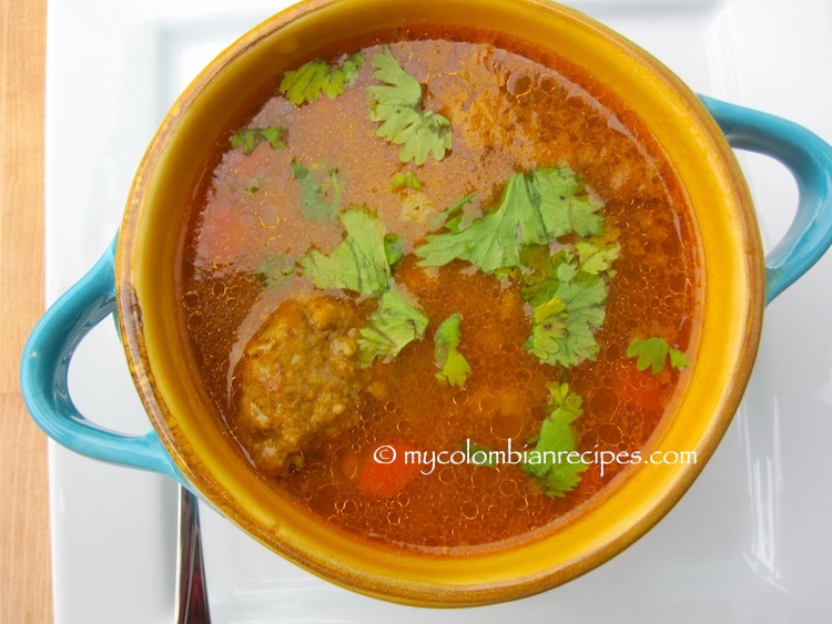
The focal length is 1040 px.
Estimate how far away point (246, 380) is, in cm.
20.2
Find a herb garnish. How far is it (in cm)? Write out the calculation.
Position in the image: (518, 223)
Endpoints: (420, 263), (585, 194)
Span in pixels = sqrt((585 - 420)^2 + (263 - 194)^2) = 179 px
Physical span ≈ 3.5 cm
Distance from the camera = focal length * physical span / span in pixels = 1040 * 3.5 / 179 = 20.3 cm
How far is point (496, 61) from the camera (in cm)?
21.1
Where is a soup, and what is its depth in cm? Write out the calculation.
Position in the image: (443, 288)
Endpoints: (292, 71), (589, 501)
Span in pixels = sqrt((589 - 292)^2 + (501 - 71)^2) = 523 px
Physical span ≈ 10.4 cm
Distance from the camera = focal length * physical span / span in pixels = 1040 * 10.4 / 523 = 20.7 cm
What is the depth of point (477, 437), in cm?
20.6
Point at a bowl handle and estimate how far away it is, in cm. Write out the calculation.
Position in the image: (56, 371)
Endpoints: (60, 298), (104, 460)
Span in pixels = sqrt((104 - 60)^2 + (460 - 298)^2) = 168 px
Physical span ≈ 3.1 cm
Distance from the camera = focal length * physical span / span in pixels = 1040 * 3.1 / 168 = 19.2 cm
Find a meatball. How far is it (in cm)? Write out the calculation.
Position in the image: (297, 381)
Endpoints: (264, 472), (331, 297)
Span in pixels = sqrt((331 - 264)^2 + (472 - 297)^2) = 187 px
Physical span ≈ 3.6 cm
Distance from the camera = focal length * physical span / span in pixels = 1040 * 3.6 / 187 = 20.0 cm
